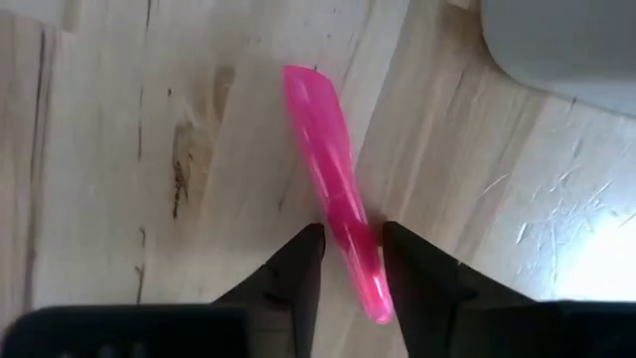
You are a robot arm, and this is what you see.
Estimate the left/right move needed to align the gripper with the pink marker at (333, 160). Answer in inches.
0.3 inches left

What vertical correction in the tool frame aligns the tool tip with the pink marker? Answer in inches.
1.2 inches up

